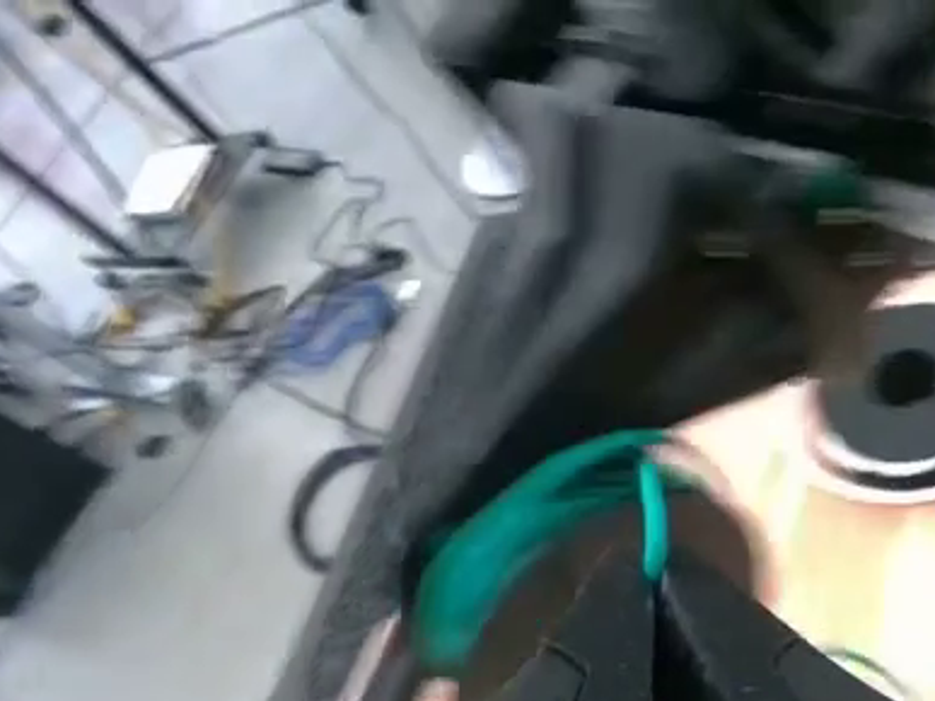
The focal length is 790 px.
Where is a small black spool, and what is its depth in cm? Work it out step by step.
Location: (921, 421)
Endpoints: (912, 306), (922, 492)
Span in the image = sqrt((922 - 912)**2 + (492 - 306)**2) = 186 px
True span ~ 6.8 cm
Depth = focal length * true span / span in the image = 790 * 6.8 / 186 = 28.9 cm
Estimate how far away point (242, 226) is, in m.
2.498
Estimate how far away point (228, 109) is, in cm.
306.8
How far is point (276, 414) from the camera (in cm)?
188.0
